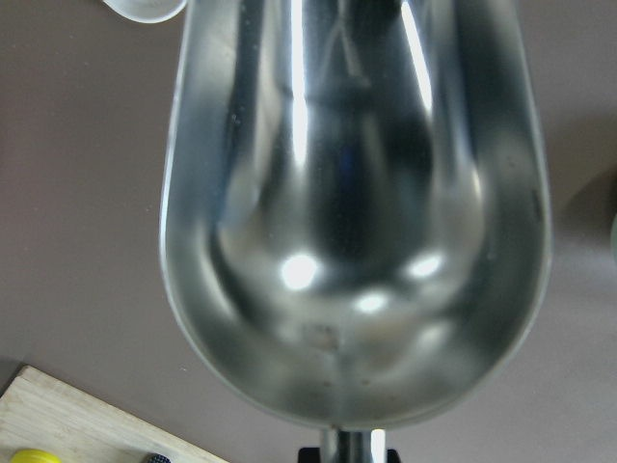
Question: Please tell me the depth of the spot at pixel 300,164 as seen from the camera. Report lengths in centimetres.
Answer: 15.3 centimetres.

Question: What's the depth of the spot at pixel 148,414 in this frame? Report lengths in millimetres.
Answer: 492 millimetres.

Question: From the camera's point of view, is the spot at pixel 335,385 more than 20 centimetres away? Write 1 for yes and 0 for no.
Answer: 0

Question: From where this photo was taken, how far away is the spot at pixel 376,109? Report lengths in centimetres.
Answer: 15.9 centimetres.

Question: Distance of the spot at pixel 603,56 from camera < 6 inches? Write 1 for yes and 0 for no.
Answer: 0

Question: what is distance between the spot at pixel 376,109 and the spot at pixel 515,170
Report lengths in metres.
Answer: 0.054 metres.

